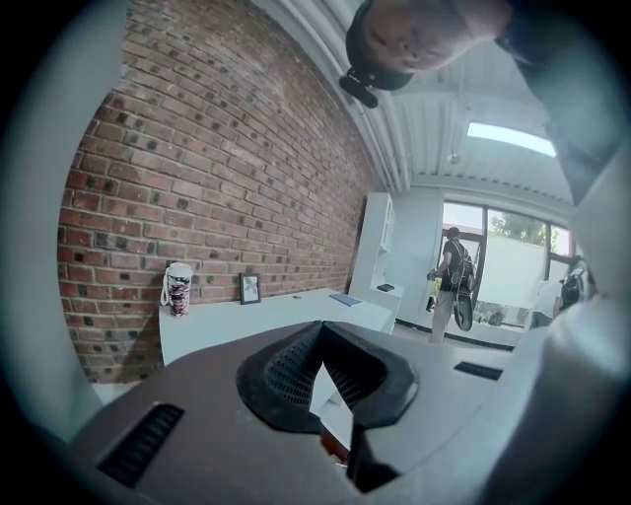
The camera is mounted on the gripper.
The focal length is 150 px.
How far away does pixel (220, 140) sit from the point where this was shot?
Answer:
47.0 cm
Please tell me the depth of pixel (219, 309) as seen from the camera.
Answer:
55.0 cm
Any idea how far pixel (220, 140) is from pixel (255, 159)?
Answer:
18.9 cm
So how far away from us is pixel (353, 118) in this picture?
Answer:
128.7 cm
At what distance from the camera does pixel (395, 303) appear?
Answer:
143.4 cm
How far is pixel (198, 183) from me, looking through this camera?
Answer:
45.6 cm
